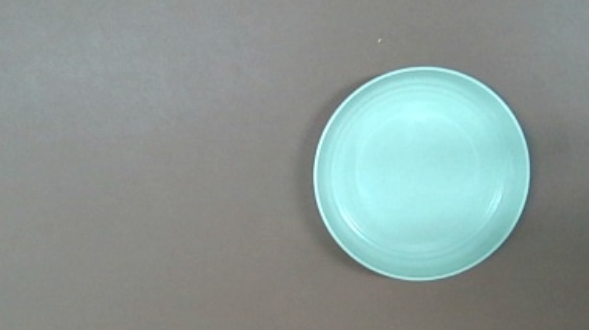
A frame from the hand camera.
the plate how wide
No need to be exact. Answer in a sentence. The real width of the plate is roughly 19 centimeters.
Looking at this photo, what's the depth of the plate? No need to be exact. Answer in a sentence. From the lens, the plate is about 54 centimeters away.
